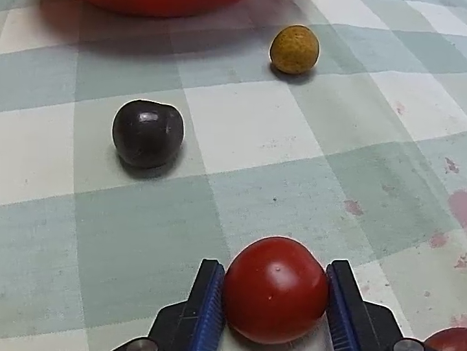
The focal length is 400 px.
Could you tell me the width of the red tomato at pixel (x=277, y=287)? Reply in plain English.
The red tomato at pixel (x=277, y=287) measures 31 mm across.
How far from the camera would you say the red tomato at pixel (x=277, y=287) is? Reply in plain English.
From the viewpoint of this photo, the red tomato at pixel (x=277, y=287) is 107 mm away.
